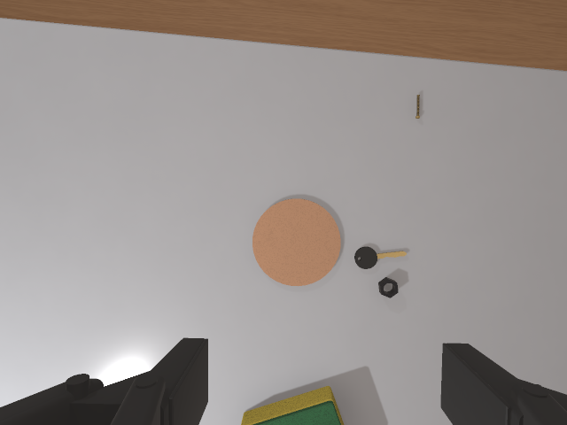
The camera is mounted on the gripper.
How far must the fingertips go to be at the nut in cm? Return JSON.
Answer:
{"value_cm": 31.0}
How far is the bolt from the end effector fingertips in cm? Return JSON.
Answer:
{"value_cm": 34.5}
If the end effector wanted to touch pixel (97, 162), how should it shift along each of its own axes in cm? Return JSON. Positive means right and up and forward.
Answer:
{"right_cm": -23.8, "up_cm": 9.2, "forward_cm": 29.4}
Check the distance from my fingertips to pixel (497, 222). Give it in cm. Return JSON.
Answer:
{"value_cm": 36.5}
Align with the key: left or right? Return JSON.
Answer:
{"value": "right"}
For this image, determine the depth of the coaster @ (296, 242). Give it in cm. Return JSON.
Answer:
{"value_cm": 39.2}
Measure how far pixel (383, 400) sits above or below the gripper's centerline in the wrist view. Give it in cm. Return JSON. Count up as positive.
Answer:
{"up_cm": -19.0}
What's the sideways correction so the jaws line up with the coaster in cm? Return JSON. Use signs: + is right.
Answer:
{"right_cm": -0.5}
